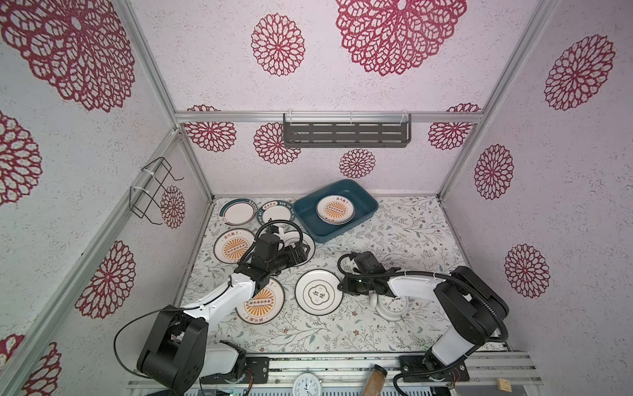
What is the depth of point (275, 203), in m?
1.203
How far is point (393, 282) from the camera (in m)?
0.656
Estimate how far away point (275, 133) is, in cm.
102.9
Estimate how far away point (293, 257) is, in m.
0.769
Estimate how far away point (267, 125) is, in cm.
100.1
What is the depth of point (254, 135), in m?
1.037
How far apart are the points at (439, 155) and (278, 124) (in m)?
0.736
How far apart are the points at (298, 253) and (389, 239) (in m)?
0.477
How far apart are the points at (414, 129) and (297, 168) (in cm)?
53.4
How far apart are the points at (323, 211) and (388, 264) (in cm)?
37.7
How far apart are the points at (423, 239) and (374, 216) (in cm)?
23.6
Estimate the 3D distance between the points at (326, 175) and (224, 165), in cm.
48.4
